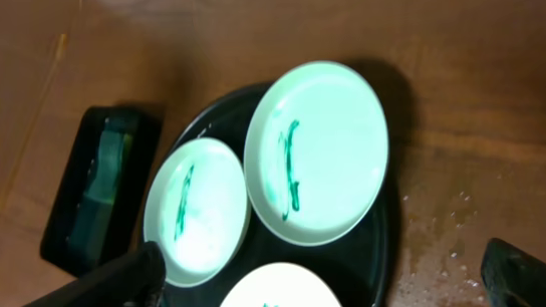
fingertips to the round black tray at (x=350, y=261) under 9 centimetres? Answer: no
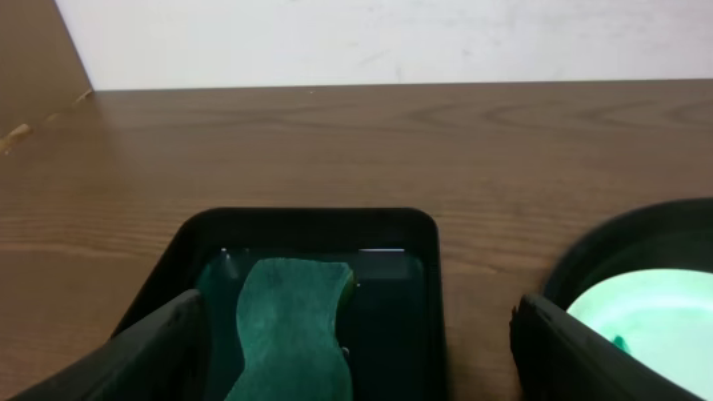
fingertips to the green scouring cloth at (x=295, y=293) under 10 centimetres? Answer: no
